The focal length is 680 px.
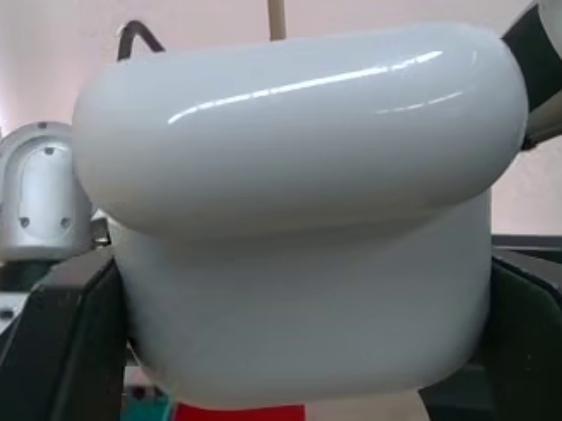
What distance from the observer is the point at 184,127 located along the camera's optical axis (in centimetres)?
7.2

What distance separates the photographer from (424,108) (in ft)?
0.24

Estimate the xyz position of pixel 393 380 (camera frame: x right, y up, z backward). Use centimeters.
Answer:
(1.5, -2.3, -9.1)

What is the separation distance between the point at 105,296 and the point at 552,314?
53mm

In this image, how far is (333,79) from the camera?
7.3 centimetres

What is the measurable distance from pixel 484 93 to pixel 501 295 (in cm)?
3.1

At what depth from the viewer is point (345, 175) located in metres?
0.07

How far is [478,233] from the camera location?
0.285 feet

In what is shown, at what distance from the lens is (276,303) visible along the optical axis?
3.43 inches

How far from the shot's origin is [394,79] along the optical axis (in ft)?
0.24

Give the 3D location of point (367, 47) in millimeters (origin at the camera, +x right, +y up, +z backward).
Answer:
(9, 18, -76)

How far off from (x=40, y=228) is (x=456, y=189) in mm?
285

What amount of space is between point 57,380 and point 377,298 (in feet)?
0.14

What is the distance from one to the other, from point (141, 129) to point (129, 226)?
1.3cm

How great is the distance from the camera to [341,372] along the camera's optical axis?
0.297 ft

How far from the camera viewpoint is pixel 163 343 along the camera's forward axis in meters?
0.09

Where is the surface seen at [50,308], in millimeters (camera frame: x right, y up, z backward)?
(-27, -12, -77)
